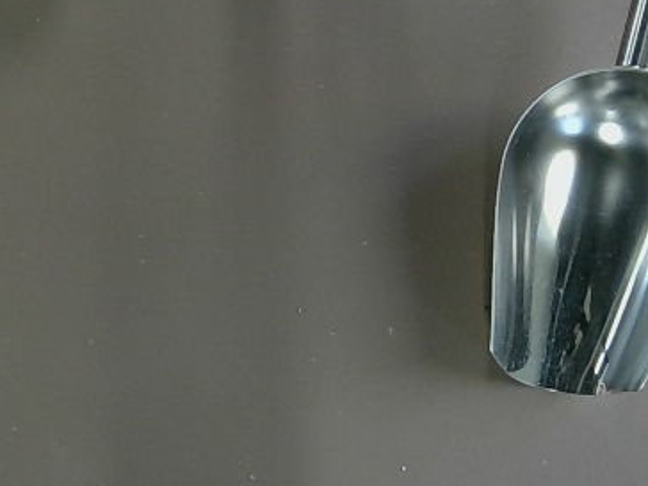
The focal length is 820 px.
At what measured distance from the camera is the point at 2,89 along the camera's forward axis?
0.401 metres

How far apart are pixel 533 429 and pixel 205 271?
0.552 ft

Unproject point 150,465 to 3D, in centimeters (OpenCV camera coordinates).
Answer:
(-8.0, 10.2, 39.0)

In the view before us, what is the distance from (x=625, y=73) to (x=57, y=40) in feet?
0.859

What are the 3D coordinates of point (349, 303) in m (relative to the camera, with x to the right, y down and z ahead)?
(0.012, 0.028, 0.384)

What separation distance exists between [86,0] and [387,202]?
173 mm

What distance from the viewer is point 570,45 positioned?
1.242 ft

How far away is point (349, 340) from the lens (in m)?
0.383

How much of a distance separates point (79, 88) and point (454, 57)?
0.586 ft

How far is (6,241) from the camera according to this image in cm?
39.9

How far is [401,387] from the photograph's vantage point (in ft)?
1.249

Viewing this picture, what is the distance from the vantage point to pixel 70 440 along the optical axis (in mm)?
393

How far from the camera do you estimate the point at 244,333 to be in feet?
1.272

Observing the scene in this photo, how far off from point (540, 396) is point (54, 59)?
278 mm

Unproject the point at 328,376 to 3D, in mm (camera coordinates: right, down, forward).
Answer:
(2, 62, 384)

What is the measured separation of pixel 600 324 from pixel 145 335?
208mm

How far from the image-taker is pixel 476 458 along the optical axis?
1.236ft

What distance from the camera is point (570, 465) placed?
373 millimetres
